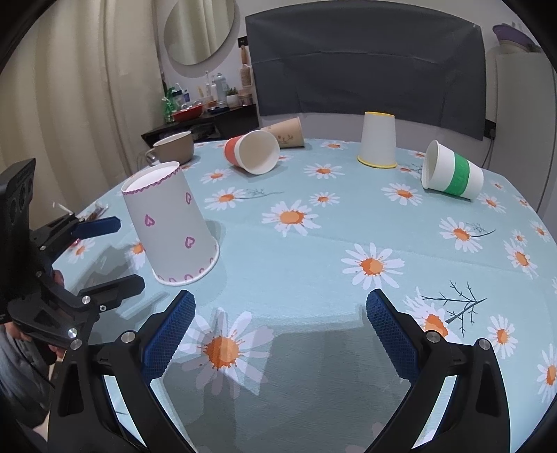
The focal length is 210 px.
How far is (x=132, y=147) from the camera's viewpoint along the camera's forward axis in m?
0.989

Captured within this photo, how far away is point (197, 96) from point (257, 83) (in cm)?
38.4

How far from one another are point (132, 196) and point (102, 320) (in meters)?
0.126

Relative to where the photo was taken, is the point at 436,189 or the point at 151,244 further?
the point at 436,189

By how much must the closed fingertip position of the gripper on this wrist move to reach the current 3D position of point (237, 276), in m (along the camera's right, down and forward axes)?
(-0.035, 0.000, 0.047)

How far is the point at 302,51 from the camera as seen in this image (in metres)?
0.722

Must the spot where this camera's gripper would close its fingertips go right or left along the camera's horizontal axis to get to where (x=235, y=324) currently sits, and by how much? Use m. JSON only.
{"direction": "left", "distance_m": 0.031}

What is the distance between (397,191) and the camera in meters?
0.260

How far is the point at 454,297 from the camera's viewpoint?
12.5 centimetres

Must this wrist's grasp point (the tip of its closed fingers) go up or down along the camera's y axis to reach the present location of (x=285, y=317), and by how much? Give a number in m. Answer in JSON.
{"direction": "down", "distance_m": 0.023}

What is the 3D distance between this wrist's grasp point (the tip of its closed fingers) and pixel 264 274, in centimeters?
4.7

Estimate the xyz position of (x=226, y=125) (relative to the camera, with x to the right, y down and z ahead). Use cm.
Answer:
(-23.0, -48.1, 86.1)

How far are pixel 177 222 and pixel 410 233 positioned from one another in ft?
0.712

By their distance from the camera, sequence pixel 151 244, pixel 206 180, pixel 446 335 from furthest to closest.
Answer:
pixel 206 180 → pixel 151 244 → pixel 446 335

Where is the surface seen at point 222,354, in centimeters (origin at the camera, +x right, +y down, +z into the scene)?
(-3.6, 8.0, 12.1)

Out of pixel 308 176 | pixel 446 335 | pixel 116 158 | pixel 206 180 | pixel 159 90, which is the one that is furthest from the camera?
pixel 159 90

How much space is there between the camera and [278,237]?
210mm

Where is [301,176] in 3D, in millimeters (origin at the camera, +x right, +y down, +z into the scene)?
(36, -84, 318)

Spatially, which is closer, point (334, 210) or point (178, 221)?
point (178, 221)

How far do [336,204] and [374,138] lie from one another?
16.5 cm

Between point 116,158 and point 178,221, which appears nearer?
point 178,221

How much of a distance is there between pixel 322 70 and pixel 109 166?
1213 mm

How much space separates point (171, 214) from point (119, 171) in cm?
121.8

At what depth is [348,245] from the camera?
0.190 metres

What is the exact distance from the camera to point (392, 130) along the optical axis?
0.295 metres

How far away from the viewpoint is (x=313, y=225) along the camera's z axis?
219mm

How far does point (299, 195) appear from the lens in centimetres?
27.1
